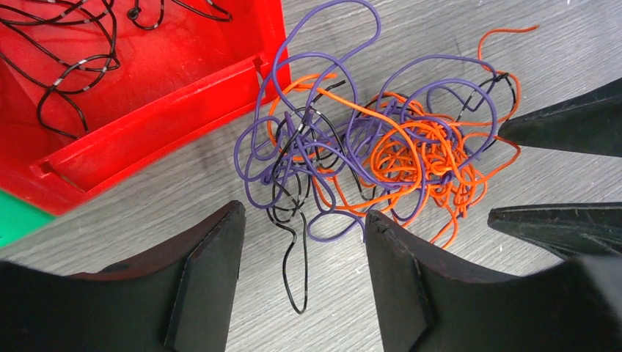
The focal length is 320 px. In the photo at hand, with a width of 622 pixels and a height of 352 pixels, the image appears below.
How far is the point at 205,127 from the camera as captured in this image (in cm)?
14.7

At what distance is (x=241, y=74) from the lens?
13.9 centimetres

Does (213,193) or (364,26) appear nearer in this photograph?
(213,193)

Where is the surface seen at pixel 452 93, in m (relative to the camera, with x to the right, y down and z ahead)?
(0.102, -0.060, 0.229)

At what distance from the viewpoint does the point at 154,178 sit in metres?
0.171

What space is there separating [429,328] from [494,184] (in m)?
0.216

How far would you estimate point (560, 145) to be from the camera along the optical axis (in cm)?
17.4

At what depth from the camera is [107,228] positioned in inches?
6.50

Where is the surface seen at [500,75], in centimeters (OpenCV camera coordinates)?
(13.8, -7.3, 22.8)

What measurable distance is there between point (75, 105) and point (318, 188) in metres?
0.131

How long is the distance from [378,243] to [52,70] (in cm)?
17.1

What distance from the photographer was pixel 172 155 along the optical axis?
17.3 centimetres

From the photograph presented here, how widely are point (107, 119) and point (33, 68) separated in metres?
0.038

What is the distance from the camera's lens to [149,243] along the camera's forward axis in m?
0.172

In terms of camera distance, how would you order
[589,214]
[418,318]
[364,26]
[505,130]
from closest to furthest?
[418,318], [589,214], [505,130], [364,26]

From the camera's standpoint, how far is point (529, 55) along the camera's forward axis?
25.0 cm

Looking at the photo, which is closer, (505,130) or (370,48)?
(505,130)

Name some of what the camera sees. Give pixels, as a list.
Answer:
- cables (381, 147)
- red bin (147, 95)
